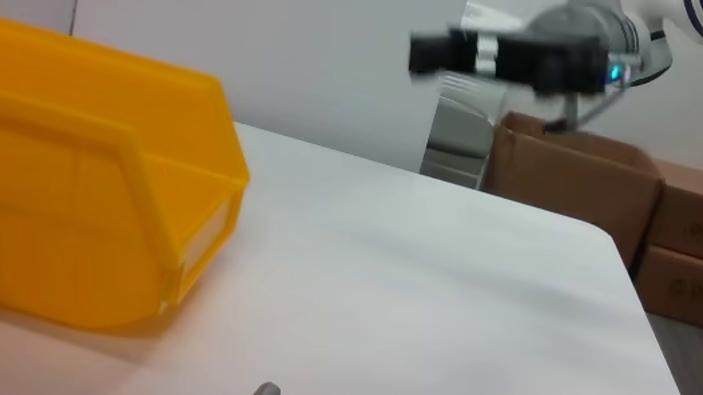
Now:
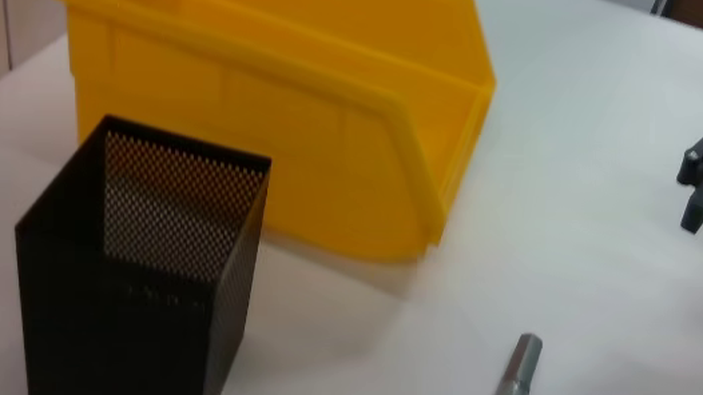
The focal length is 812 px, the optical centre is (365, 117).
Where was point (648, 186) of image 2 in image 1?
[401, 286]
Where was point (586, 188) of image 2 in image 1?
[341, 286]
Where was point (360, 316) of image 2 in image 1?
[90, 379]
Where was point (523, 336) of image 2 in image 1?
[261, 386]
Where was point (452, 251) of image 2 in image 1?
[200, 329]
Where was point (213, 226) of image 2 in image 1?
out of view
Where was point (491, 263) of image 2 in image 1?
[239, 338]
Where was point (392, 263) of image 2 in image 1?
[133, 337]
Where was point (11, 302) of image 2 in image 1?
out of view
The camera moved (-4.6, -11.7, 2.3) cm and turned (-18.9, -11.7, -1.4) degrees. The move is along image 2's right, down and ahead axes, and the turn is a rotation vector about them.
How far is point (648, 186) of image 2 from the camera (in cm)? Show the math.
In image 1: (401, 286)
Lens distortion: small
With the camera's turn undone = (401, 286) rotated by (18.9, 11.7, 1.4) degrees = (570, 18)
Disparity in y = 18 - 186 = -168 px
Pixels from centre = 18 - 117 = -99 px
Depth = (focal length * move down - pixels from centre * move ahead) / disparity = (812 * (-11.7) - (-99) * 2.3) / (-168) = (-9500.4 - (-227.7)) / (-168) = -9272.7 / (-168) = 55.2 cm
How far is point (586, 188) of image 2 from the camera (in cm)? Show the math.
In image 1: (341, 286)
Lens distortion: small
With the camera's turn undone = (341, 286) rotated by (18.9, 11.7, 1.4) degrees = (508, 16)
Disparity in y = 16 - 188 = -172 px
Pixels from centre = 16 - 117 = -101 px
Depth = (focal length * move down - pixels from centre * move ahead) / disparity = (812 * (-11.7) - (-101) * 2.3) / (-172) = (-9500.4 - (-232.3)) / (-172) = -9268.1 / (-172) = 53.9 cm
